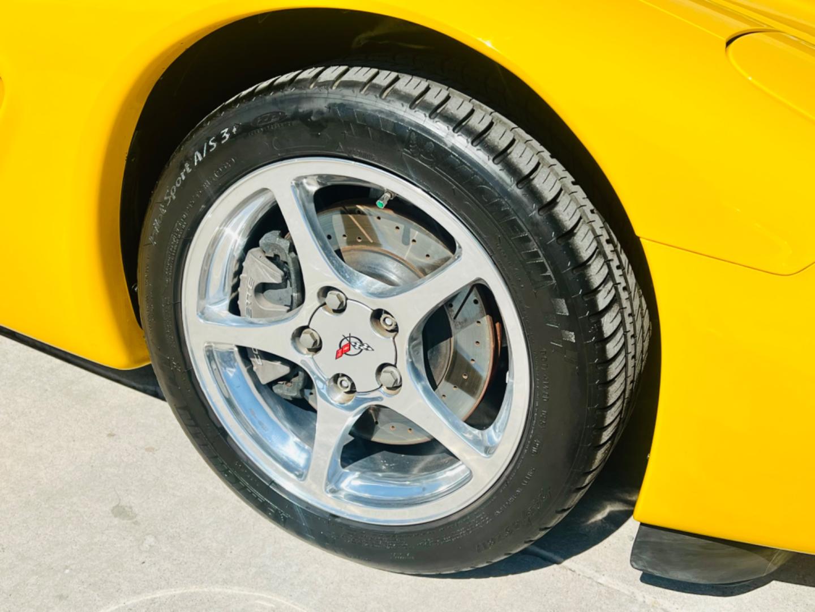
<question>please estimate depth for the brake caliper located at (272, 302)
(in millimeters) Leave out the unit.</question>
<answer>1642</answer>
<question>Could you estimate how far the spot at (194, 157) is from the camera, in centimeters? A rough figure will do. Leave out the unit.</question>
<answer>152</answer>
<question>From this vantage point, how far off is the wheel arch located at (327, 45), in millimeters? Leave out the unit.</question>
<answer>1556</answer>
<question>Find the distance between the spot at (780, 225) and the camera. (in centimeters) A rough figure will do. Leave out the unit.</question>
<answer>128</answer>
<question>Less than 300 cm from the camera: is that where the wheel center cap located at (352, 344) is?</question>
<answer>yes</answer>
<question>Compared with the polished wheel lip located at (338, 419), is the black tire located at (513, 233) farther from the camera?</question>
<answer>no</answer>
